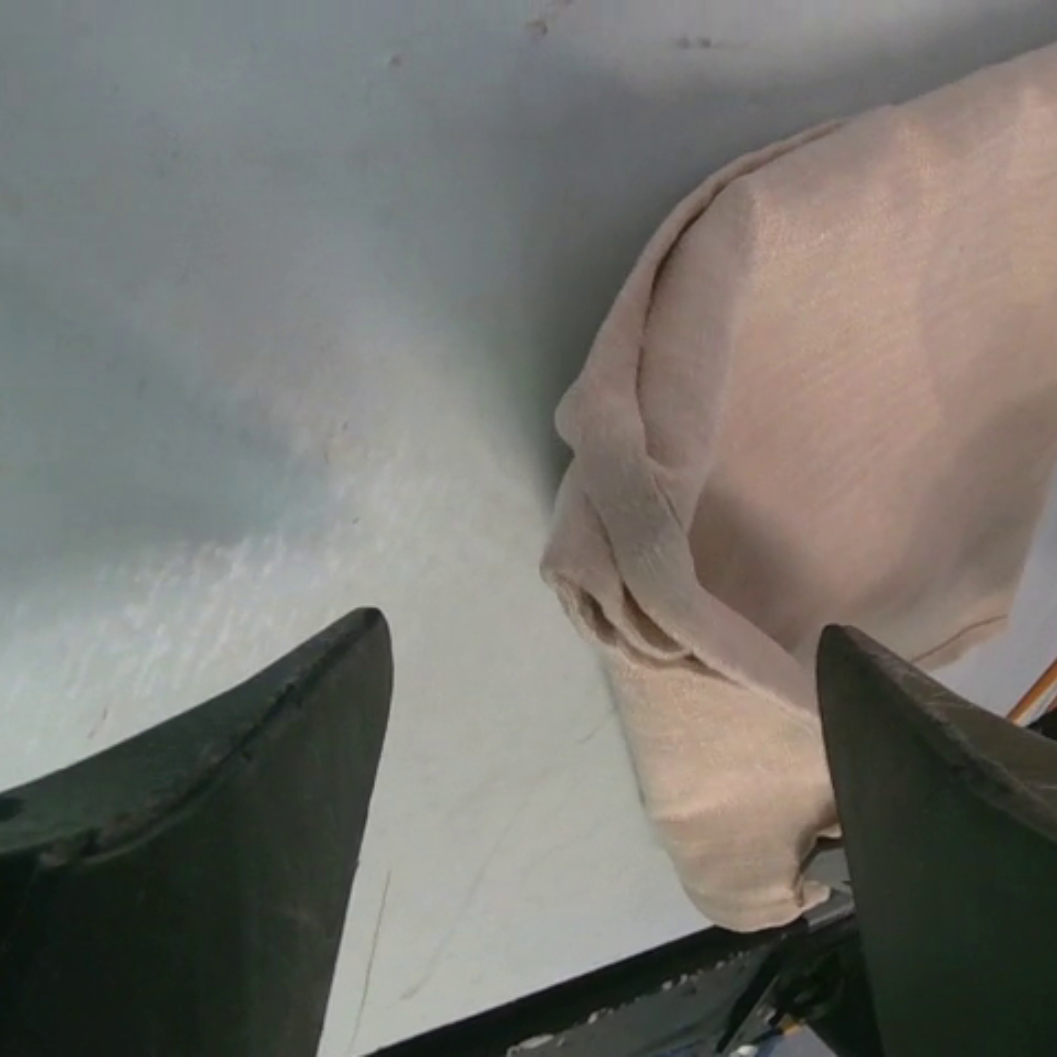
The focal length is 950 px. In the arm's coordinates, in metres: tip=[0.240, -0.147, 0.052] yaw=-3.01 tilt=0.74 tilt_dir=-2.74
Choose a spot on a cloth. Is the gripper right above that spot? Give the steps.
Cloth: at (818, 408)
Where the gripper would land: (444, 511)
Gap right in the picture ~ 0.092 m
Gap up in the picture ~ -0.010 m (measured in the arm's xy plane; from this camera angle, the point appears above the landing spot)
Picture right, in the arm's axes = (cos(yaw), sin(yaw)) = (cos(-3.01), sin(-3.01)) = (-0.991, -0.131)
Picture up, in the arm's axes = (-sin(yaw), cos(yaw)) = (0.131, -0.991)
Move = gap right * picture right + gap up * picture up = 0.092 * (-0.991, -0.131) + (-0.010) * (0.131, -0.991) = (-0.092, -0.002) m
New position = tip + move = (0.240, -0.147) + (-0.092, -0.002) = (0.148, -0.149) m
Length of the move = sqrt((-0.092)**2 + (-0.002)**2) = 0.092 m
Lined up (within 0.02 m)? 0.092 >= 0.02, so no
